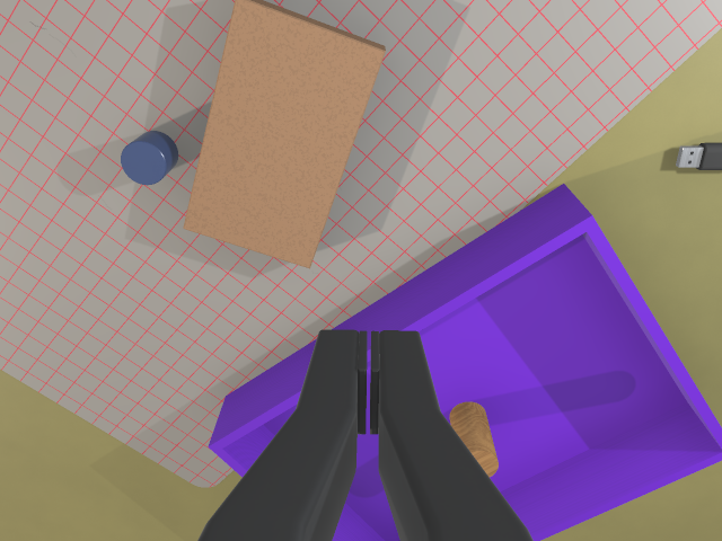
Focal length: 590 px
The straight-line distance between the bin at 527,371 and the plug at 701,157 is 0.18 m.
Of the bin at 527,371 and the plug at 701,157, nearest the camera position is the plug.
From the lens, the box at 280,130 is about 0.33 m away.
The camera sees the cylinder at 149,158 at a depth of 0.34 m.
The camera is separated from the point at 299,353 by 0.42 m.
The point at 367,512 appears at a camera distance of 0.49 m.
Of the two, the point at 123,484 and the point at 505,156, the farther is the point at 123,484.
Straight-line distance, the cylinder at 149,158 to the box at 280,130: 0.08 m.
